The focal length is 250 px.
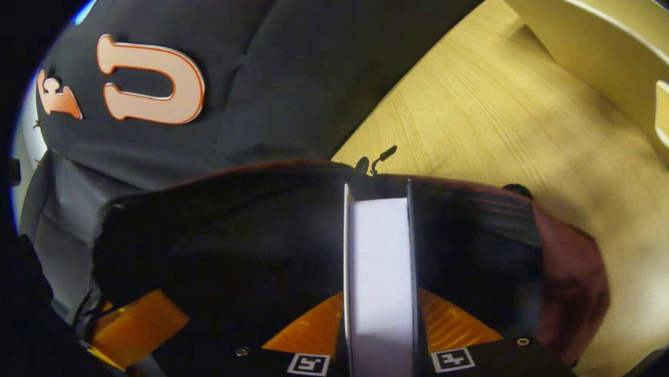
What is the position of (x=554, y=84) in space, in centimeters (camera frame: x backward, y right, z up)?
(-16.6, 24.3, 13.6)

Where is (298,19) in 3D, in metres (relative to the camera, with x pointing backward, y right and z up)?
(-0.287, -0.067, 0.290)

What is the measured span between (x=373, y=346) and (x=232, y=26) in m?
0.45

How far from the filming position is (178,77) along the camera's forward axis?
0.34 meters

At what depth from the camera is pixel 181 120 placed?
1.499 feet

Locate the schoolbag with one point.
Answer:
[568, 286]

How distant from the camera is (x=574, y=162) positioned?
0.486 feet

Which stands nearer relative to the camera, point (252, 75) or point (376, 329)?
point (376, 329)

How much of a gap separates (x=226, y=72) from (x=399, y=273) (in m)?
0.44

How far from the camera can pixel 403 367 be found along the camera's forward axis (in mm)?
78

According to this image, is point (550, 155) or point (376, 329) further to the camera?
point (550, 155)

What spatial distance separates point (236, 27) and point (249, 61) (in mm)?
81

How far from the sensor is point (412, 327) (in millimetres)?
89

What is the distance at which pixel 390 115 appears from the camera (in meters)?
0.46

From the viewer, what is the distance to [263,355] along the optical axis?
66mm

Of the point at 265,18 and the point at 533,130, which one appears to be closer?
the point at 533,130

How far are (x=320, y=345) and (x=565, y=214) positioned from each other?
0.772ft

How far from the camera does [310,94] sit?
1.445ft
